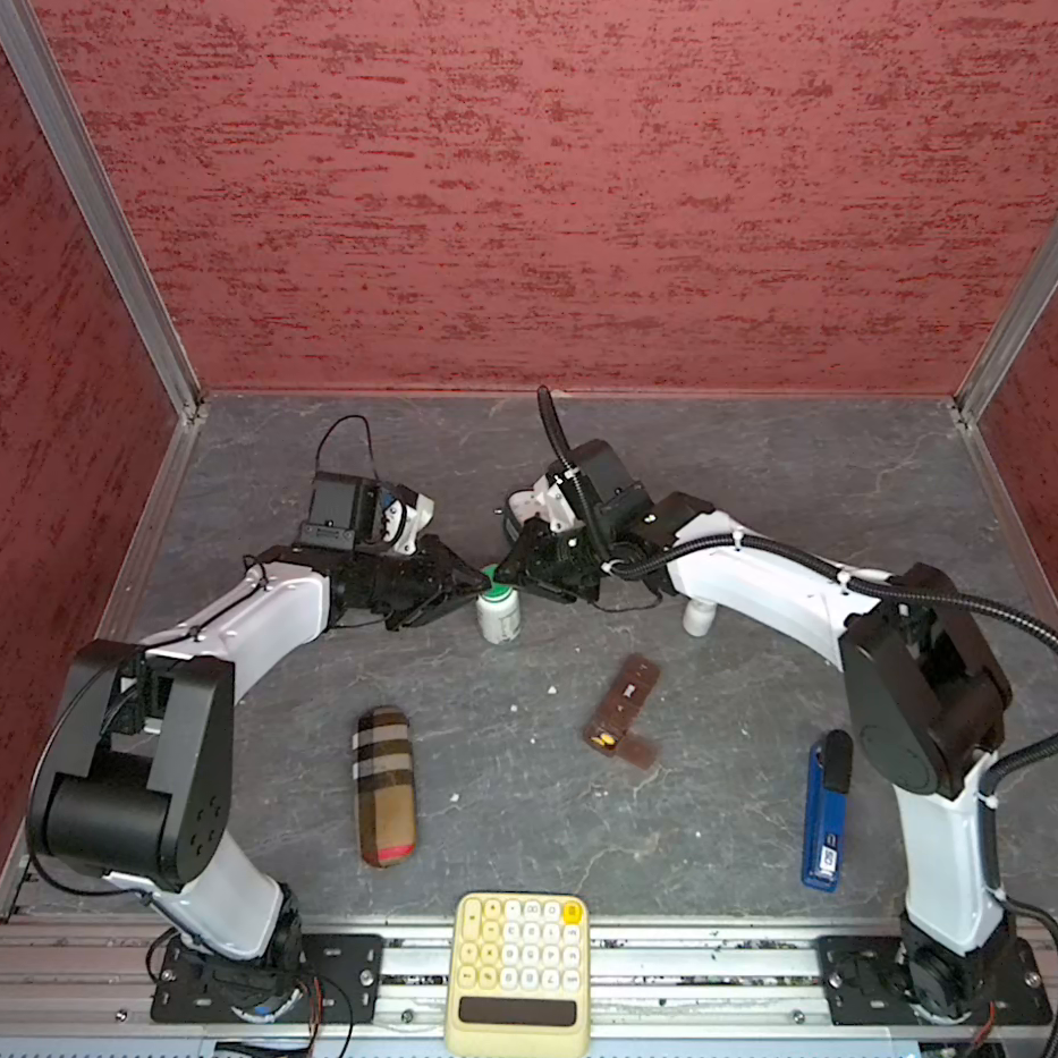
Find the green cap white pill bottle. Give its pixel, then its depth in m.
(501, 618), 0.935 m
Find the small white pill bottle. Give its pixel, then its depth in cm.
(697, 616), 96.6 cm
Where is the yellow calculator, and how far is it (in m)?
(519, 976), 0.740 m
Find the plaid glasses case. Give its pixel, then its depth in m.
(384, 736), 0.874 m
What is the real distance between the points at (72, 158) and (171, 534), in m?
0.47
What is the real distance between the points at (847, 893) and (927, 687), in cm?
40.6
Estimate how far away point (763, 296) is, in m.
1.12
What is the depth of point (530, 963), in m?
0.75
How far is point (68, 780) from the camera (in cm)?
47.1
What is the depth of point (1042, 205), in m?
1.02
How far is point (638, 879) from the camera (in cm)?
82.0
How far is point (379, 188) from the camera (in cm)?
100.1
